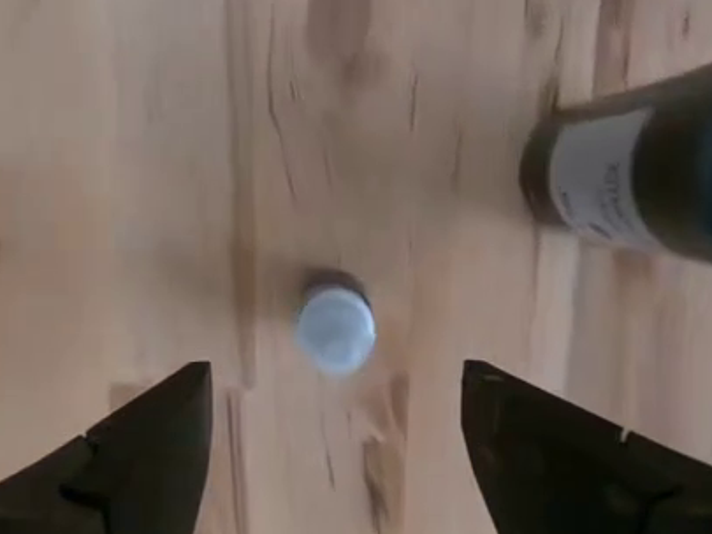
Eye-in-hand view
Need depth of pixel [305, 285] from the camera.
0.159 metres

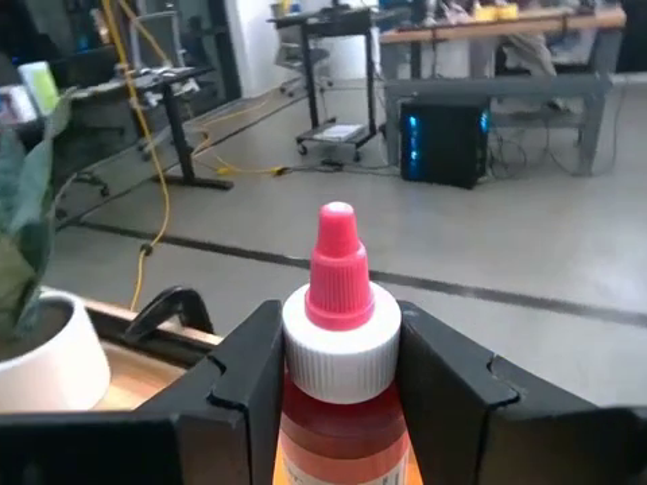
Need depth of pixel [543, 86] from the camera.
2.384 metres

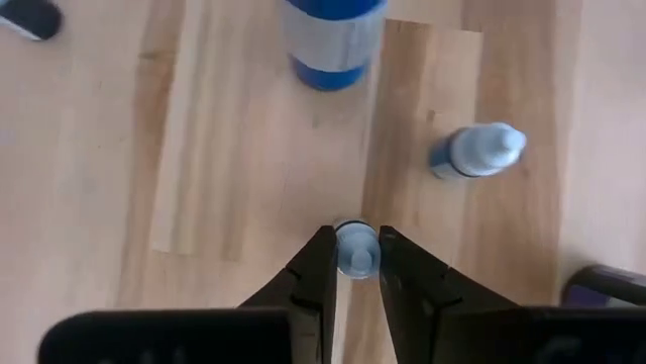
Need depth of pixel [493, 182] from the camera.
0.141 metres

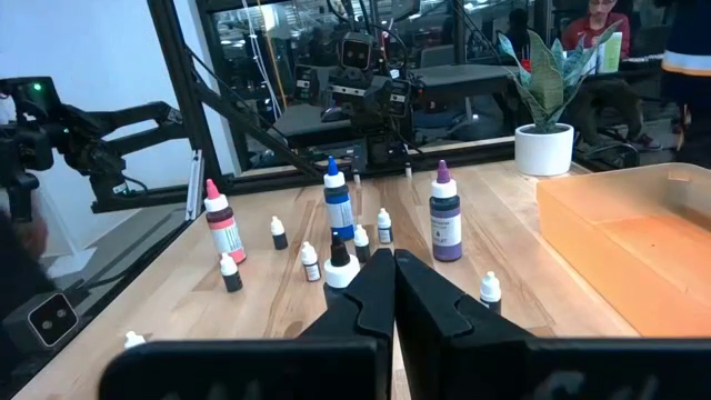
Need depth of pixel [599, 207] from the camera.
0.449 metres

